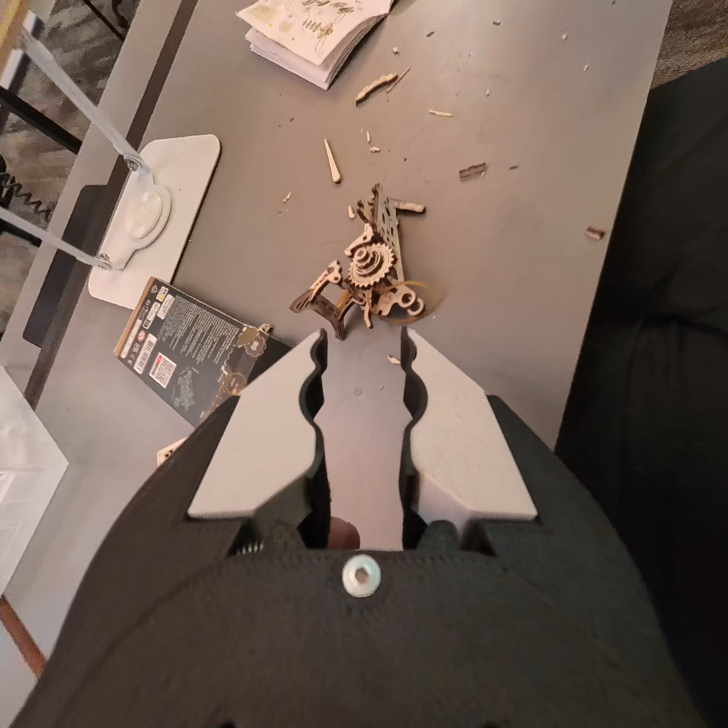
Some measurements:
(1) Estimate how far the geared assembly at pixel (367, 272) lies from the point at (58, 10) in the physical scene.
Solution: 534.5 centimetres.
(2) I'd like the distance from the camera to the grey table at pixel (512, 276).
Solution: 20.2 centimetres.
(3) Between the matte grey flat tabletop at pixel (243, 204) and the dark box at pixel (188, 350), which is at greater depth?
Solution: The matte grey flat tabletop.
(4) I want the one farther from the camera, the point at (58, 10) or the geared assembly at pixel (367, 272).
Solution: The point at (58, 10).
